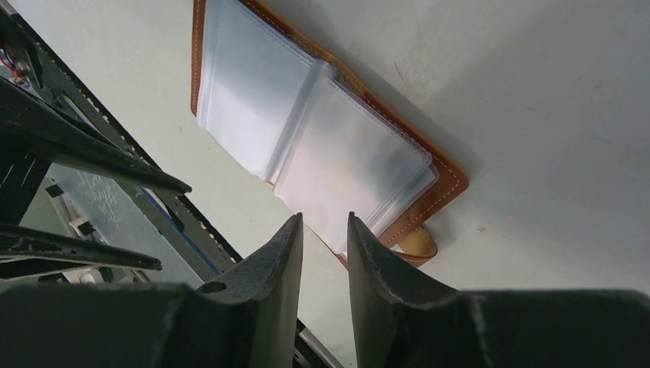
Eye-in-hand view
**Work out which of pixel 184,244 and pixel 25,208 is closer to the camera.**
pixel 25,208

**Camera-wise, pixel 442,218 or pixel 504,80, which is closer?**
pixel 504,80

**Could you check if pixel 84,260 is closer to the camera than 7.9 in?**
yes

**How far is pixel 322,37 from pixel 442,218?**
about 3.9 in

